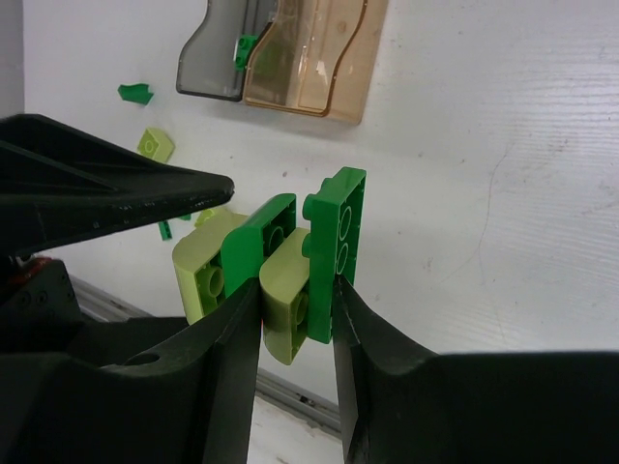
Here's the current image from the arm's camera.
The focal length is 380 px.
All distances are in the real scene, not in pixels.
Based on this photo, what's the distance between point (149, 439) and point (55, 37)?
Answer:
That's roughly 685mm.
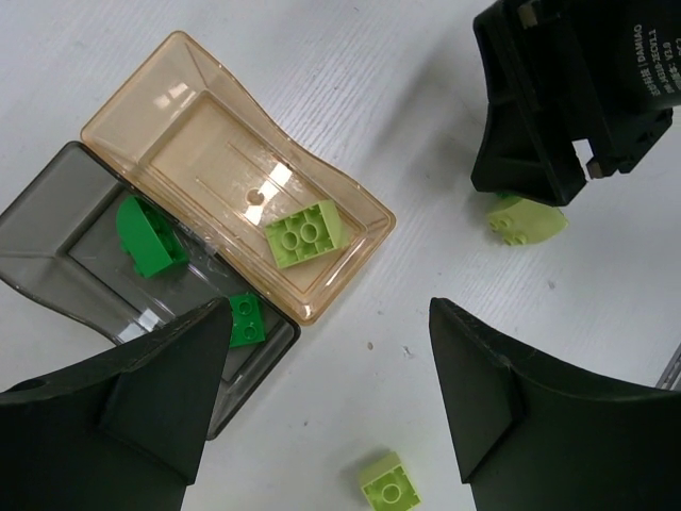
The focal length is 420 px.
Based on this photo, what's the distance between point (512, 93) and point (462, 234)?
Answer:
That's roughly 122mm.
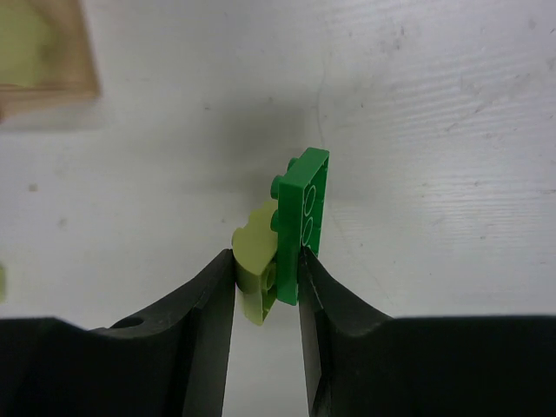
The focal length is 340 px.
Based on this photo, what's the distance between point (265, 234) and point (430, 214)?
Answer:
That's roughly 91mm.
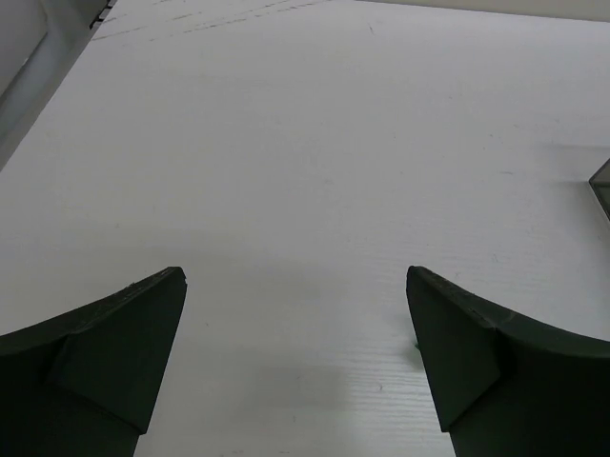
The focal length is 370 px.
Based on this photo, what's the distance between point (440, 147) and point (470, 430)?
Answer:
That's roughly 267mm.
